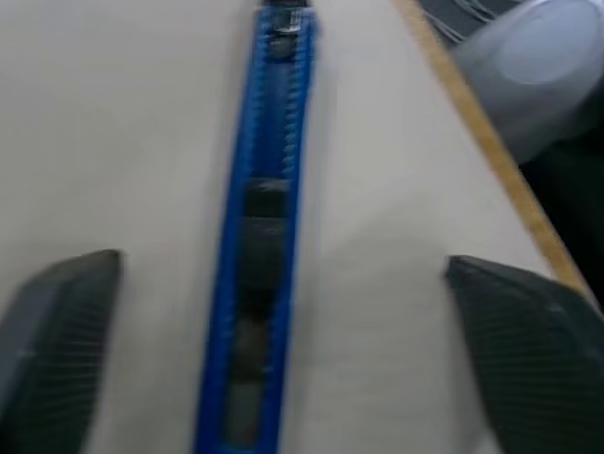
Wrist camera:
Can the camera see the cutter right now?
yes

How far off is the surface at [228, 309] from whoever took this picture?
about 8.9 centimetres

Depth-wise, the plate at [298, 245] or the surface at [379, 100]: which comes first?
No plate in view, so I can't say.

Estimate the true distance between the surface at [256, 419] and the surface at [288, 62].
about 7.4 centimetres

